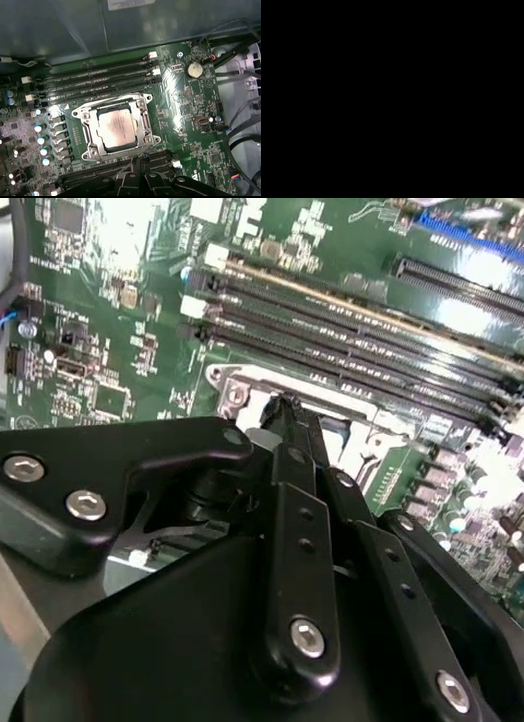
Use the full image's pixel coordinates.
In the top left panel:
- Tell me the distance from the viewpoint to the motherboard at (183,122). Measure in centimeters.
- 21.6 centimeters.
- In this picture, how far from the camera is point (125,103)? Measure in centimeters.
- 20.3 centimeters.
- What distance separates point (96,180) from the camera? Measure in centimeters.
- 9.5 centimeters.
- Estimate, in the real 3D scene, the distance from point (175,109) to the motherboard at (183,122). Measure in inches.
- 0.8 inches.
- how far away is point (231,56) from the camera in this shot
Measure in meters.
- 0.226 meters.
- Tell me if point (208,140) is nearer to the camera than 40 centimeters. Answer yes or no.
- Yes.
